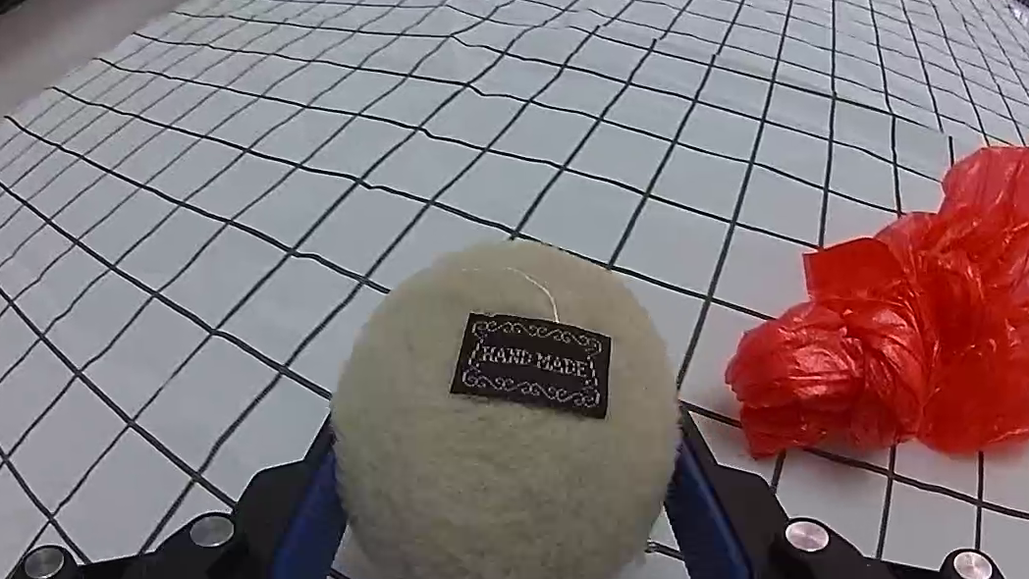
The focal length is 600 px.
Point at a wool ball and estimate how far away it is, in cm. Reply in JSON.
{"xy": [496, 507], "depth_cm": 8.6}
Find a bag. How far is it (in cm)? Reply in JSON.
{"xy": [953, 326], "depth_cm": 13.9}
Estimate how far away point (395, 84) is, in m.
0.33
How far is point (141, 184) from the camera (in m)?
0.27
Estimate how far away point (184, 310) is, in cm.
21.0
